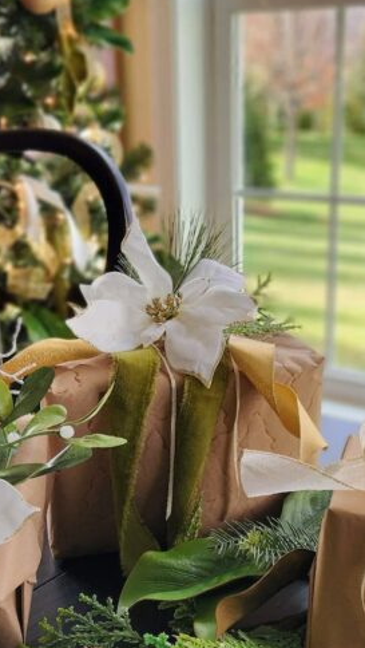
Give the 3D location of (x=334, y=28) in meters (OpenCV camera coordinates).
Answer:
(0.37, -0.72, 2.23)

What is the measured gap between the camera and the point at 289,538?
2.16ft

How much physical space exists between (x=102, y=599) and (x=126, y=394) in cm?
16

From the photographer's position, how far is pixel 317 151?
2404mm

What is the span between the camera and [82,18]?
200 cm

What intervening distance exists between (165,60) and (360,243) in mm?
708

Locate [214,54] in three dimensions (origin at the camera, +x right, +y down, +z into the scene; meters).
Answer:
(0.08, -0.70, 2.38)

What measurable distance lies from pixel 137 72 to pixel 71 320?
5.98ft

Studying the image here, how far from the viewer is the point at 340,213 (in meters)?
2.30

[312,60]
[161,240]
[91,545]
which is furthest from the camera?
[312,60]

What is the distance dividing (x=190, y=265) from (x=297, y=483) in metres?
0.23

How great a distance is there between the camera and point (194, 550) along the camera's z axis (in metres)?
0.65

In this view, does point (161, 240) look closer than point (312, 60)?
Yes

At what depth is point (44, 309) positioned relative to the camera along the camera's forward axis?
193cm

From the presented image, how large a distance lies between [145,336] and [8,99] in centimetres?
135

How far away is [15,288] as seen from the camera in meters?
1.93

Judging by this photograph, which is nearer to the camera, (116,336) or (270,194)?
(116,336)

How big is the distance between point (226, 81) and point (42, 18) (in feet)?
2.03

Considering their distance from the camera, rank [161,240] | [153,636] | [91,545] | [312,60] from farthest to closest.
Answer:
[312,60]
[161,240]
[91,545]
[153,636]

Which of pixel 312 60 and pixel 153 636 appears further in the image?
pixel 312 60

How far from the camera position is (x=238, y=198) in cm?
246

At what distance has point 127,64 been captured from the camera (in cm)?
238

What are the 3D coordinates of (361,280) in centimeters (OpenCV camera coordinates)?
(56, -13, 278)
